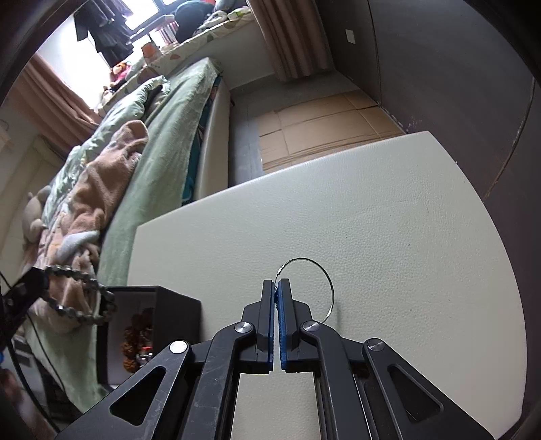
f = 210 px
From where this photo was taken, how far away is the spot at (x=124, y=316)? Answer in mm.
172 millimeters.

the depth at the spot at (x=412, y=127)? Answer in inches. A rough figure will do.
25 inches.

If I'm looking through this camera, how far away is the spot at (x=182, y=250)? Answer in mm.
223 millimeters.

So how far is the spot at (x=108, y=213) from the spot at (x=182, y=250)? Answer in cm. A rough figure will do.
26 centimeters.

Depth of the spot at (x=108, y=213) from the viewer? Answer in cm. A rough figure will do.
32 centimeters.

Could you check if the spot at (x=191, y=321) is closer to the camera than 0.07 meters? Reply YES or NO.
NO.

